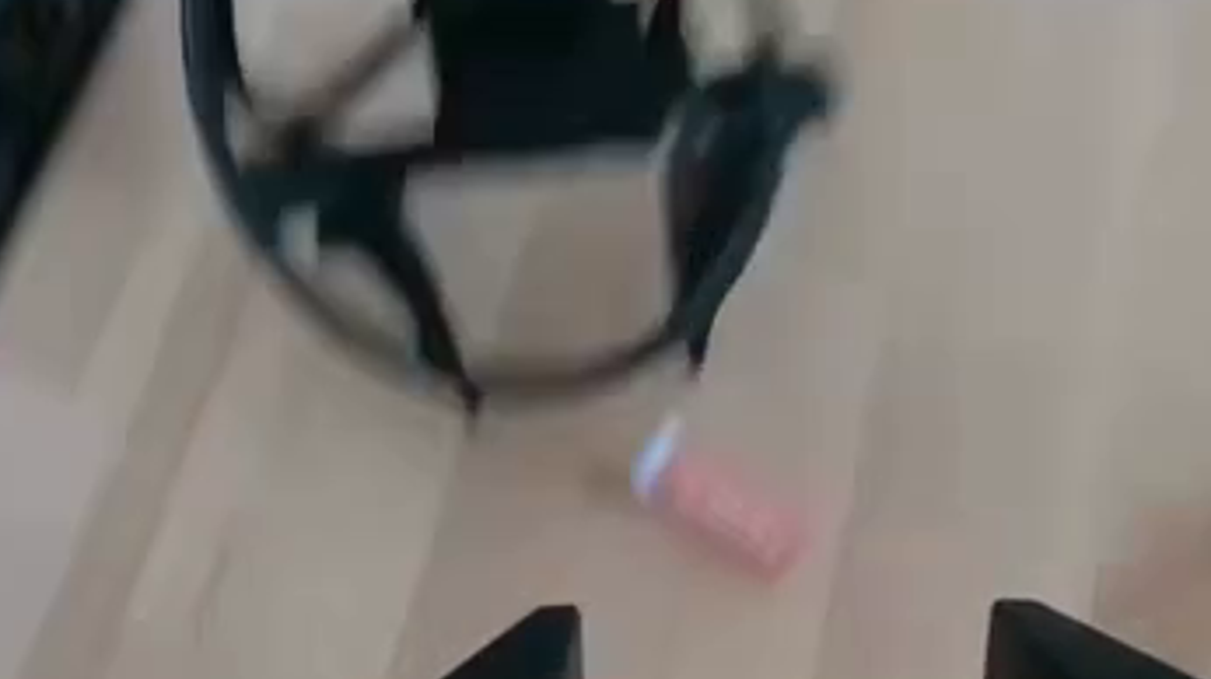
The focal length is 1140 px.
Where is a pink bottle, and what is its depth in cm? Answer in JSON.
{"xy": [691, 488], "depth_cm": 41.7}
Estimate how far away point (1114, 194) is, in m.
0.464
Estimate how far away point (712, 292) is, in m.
0.380
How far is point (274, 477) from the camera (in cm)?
41.0
